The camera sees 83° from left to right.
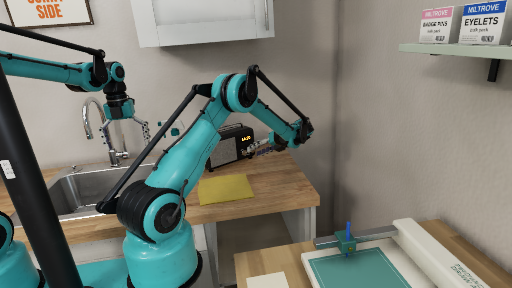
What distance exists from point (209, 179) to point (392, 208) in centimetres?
75.9

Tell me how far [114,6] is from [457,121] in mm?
1379

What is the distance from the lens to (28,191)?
483 mm

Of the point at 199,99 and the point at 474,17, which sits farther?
the point at 199,99

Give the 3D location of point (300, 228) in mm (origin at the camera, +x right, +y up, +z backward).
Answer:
(188, -356, -1220)

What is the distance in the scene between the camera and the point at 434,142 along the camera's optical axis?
901 millimetres

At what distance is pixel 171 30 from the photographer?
1039mm

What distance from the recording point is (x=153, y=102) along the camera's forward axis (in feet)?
4.705

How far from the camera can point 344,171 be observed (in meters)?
1.598

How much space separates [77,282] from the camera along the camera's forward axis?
0.577m

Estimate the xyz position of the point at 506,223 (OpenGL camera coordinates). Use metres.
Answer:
(0.606, -0.192, -0.700)

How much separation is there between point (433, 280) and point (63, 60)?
5.207ft

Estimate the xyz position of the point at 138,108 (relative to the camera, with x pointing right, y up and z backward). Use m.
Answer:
(-0.582, 0.176, -1.432)

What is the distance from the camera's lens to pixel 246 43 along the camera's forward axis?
1409 millimetres

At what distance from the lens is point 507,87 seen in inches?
25.86

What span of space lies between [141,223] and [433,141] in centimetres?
86.5

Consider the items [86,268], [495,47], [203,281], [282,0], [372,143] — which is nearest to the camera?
[495,47]

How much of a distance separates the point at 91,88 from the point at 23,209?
0.423m

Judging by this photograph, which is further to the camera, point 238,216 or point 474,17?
point 238,216

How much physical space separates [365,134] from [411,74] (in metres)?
0.400

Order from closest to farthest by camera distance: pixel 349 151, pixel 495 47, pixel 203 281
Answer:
pixel 495 47
pixel 203 281
pixel 349 151

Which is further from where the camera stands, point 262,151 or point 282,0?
point 282,0

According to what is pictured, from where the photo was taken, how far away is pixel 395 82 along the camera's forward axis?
105.6 cm
